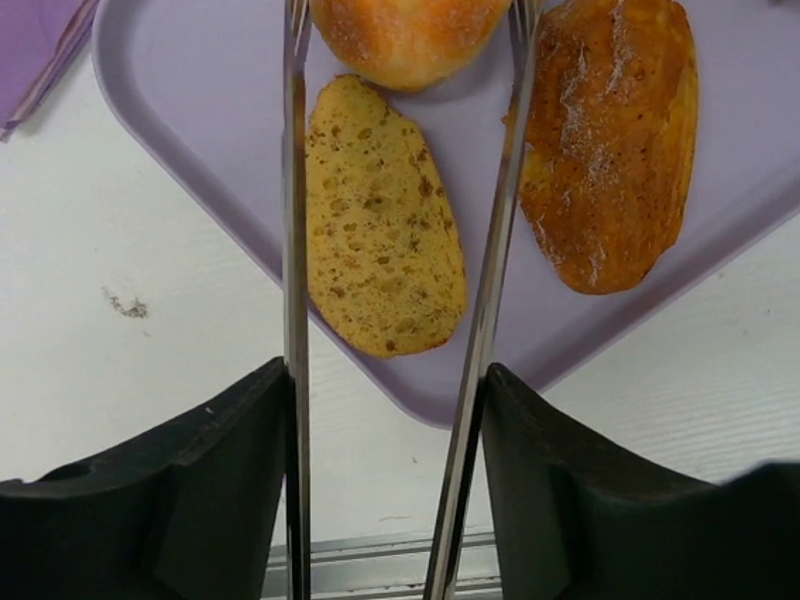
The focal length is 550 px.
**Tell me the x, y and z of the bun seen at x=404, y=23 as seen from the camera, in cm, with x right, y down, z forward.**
(-0.1, -8.5, 16.3)

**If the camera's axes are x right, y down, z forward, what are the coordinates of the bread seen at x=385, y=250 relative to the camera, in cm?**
(-0.7, -2.1, 19.9)

